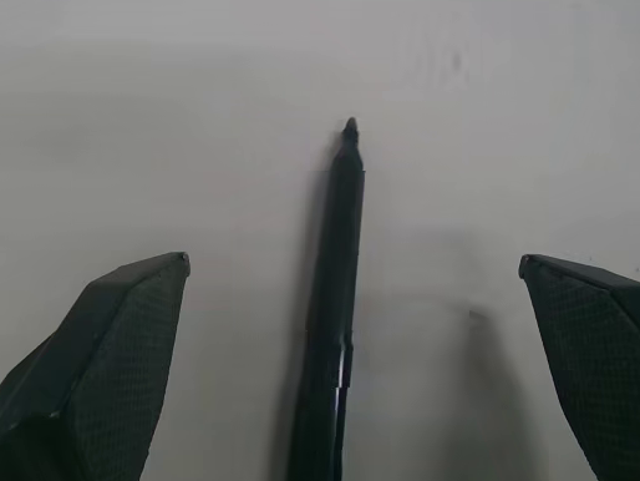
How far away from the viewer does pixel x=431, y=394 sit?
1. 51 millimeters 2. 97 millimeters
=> 2
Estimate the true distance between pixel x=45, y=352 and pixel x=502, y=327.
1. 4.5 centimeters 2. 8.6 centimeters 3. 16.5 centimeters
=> 2
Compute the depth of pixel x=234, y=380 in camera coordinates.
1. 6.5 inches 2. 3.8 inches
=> 2
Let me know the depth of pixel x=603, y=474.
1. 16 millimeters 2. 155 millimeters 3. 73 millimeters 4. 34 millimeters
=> 3
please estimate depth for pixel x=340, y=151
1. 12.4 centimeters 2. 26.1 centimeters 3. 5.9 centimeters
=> 1
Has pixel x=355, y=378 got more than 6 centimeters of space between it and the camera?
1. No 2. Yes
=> 2
